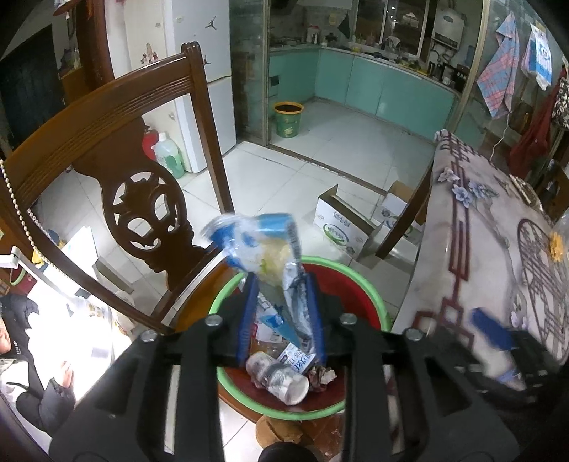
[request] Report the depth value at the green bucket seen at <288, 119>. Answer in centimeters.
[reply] That's 168.9 centimeters.
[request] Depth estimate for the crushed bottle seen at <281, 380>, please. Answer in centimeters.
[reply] I'd say 25.2 centimeters.
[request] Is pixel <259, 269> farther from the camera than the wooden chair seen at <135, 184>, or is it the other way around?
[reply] the wooden chair seen at <135, 184>
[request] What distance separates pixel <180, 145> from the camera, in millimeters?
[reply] It's 1301 millimeters away.
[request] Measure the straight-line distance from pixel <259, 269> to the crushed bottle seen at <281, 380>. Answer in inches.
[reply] I'd say 9.4 inches.
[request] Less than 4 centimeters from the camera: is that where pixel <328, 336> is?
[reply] no
